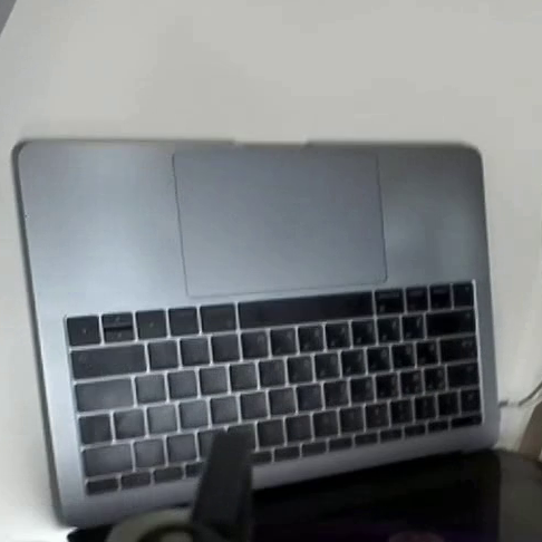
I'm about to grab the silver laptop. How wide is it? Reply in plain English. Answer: To fit around the silver laptop, the fingers should spread 8.2 inches.
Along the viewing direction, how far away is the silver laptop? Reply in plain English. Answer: Judging by eye, the silver laptop is 20.4 inches from the camera.
